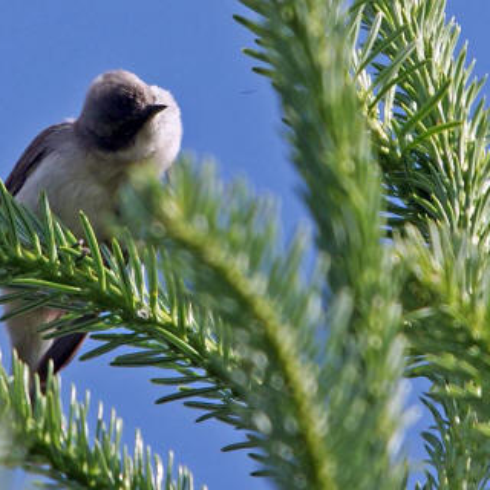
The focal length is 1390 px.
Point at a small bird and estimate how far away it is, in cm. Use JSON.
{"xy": [91, 181], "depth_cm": 46.5}
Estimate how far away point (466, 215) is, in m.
0.30
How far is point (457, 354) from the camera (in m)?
0.25
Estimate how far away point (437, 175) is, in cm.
30.2
